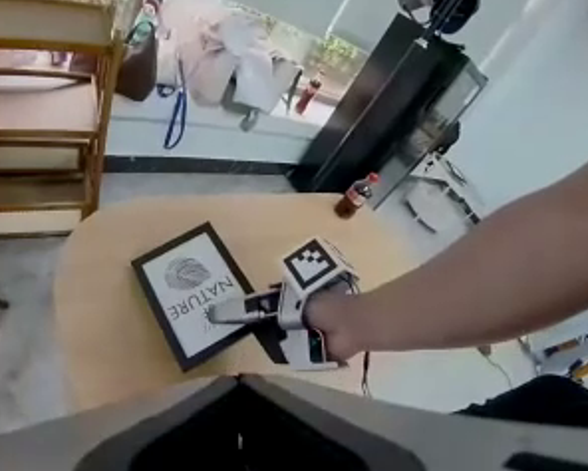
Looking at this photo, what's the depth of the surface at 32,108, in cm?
Around 52.8 cm.

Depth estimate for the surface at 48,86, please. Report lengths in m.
Around 0.605 m.

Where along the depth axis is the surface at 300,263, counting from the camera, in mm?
Around 372 mm.

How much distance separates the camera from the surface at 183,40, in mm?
Around 928 mm.

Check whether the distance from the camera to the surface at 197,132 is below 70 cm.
No.

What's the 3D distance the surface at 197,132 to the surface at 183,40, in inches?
Around 14.6 in.

